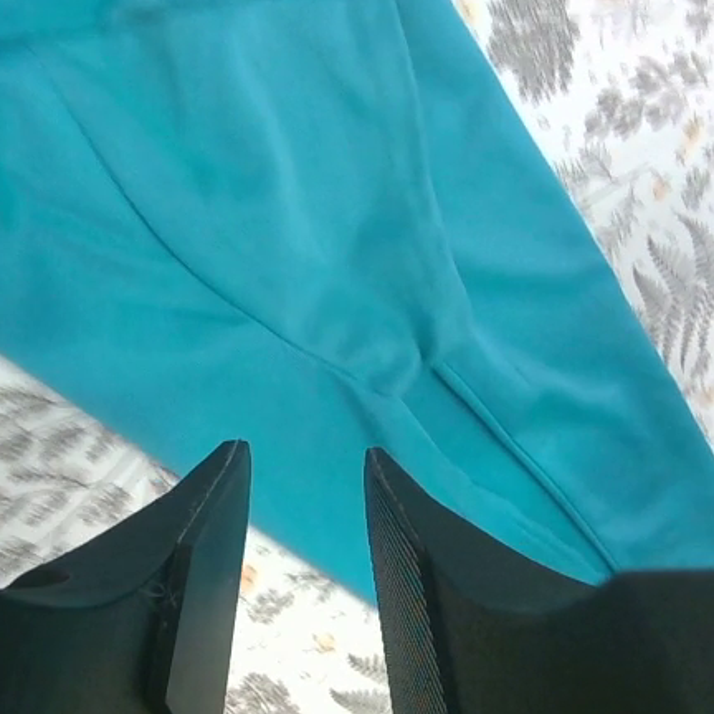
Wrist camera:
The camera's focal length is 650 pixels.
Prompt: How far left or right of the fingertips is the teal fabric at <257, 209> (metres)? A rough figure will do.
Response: 0.02 m left

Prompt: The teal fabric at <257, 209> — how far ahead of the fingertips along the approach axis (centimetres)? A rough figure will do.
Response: 12 cm

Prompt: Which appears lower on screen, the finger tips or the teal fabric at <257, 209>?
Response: the finger tips

